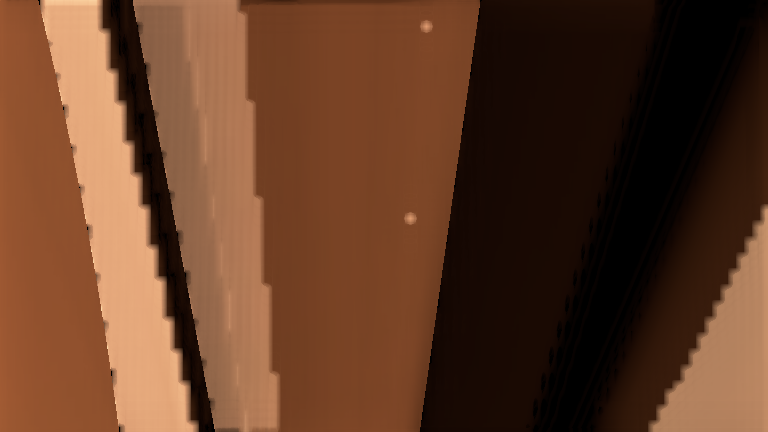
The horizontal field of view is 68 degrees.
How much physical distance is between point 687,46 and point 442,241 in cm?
9.2

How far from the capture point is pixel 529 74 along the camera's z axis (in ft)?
0.37

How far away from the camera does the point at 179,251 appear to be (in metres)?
0.12

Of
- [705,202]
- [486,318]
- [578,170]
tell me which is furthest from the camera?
[486,318]

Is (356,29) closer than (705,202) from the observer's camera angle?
No

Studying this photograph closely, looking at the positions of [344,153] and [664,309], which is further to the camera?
[344,153]

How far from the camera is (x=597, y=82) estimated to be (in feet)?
0.31

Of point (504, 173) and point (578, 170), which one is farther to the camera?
point (504, 173)

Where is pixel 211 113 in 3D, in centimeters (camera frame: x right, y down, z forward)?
(-3.5, -2.1, 11.7)

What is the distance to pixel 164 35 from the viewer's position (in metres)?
0.11

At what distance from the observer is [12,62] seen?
9.9 cm

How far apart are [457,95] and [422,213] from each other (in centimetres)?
3.3

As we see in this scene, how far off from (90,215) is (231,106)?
0.10 metres

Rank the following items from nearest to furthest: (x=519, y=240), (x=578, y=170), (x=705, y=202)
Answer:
(x=705, y=202), (x=578, y=170), (x=519, y=240)

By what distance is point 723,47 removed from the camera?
0.07 metres

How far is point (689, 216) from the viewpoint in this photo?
0.269 ft

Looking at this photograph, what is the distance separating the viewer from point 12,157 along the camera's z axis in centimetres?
10.8

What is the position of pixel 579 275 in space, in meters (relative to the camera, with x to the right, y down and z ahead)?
(0.037, 0.011, 0.108)

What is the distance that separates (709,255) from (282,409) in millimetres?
135

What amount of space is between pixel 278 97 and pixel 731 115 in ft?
0.27

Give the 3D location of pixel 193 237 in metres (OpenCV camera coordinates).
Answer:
(-0.044, 0.005, 0.132)

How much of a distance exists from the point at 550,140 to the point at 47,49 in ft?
0.30

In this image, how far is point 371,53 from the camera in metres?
0.12
